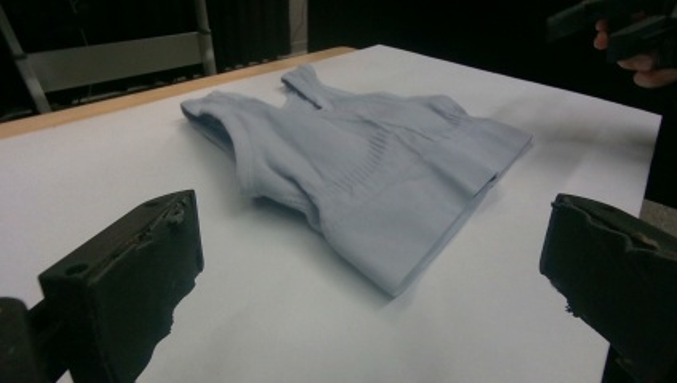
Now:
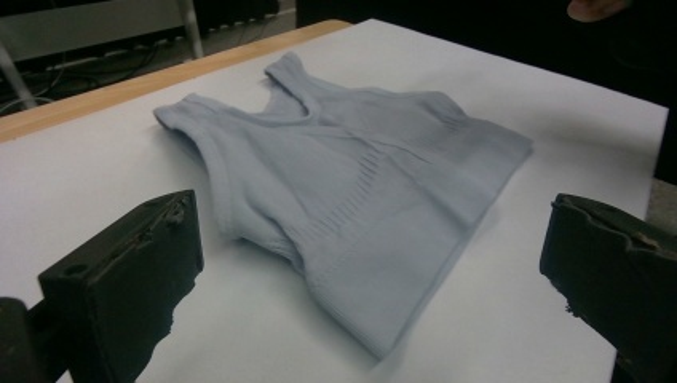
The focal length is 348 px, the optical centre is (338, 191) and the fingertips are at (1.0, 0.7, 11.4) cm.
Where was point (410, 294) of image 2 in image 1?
[418, 246]
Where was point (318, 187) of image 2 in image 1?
[332, 156]
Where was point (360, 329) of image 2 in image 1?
[370, 267]
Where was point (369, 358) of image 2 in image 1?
[379, 295]
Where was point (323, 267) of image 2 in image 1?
[337, 216]
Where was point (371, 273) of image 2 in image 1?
[381, 225]
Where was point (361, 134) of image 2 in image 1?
[371, 118]
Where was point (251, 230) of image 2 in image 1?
[271, 185]
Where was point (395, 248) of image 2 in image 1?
[403, 208]
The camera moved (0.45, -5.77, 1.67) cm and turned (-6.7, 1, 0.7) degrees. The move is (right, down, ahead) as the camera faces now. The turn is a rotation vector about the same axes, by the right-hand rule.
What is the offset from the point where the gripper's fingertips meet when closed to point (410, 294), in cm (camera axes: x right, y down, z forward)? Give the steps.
Match in image 1: (418, 246)
Lens distortion: small
Corrected for the turn = (418, 246) rotated by (6.7, -1, -0.7) degrees = (411, 204)
Disparity in y = 204 - 294 = -90 px
Pixels from centre = 204 - 191 = 13 px
Depth = (focal length * move down - pixels from centre * move ahead) / disparity = (348 * (-5.77) - 13 * 1.67) / (-90) = (-2007.96 - 21.71) / (-90) = -2029.67 / (-90) = 22.6 cm
Right of the camera = (x - centre x) * depth / focal length = (410 - 338) * 22.6 / 348 = 4.7 cm
Down from the camera = (y - centre y) * depth / focal length = (294 - 191) * 22.6 / 348 = 6.7 cm
Offset = (right, down, depth) - fingertips = (4.7, 6.7, 22.6) - (1.0, 0.7, 11.4) = (3.7, 6.0, 11.2) cm
Between the fingers? no
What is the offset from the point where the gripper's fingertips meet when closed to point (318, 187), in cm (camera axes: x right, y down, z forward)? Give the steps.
Match in image 1: (332, 156)
Lens distortion: small
Corrected for the turn = (332, 156) rotated by (6.7, -1, -0.7) degrees = (325, 114)
Disparity in y = 114 - 187 = -73 px
Pixels from centre = 114 - 191 = -77 px
Depth = (focal length * move down - pixels from centre * move ahead) / disparity = (348 * (-5.77) - (-77) * 1.67) / (-73) = (-2007.96 - (-128.59)) / (-73) = -1879.37 / (-73) = 25.7 cm
Right of the camera = (x - centre x) * depth / focal length = (318 - 338) * 25.7 / 348 = -1.5 cm
Down from the camera = (y - centre y) * depth / focal length = (187 - 191) * 25.7 / 348 = -0.3 cm
Offset = (right, down, depth) - fingertips = (-1.5, -0.3, 25.7) - (1.0, 0.7, 11.4) = (-2.5, -1.0, 14.3) cm
Between the fingers? no
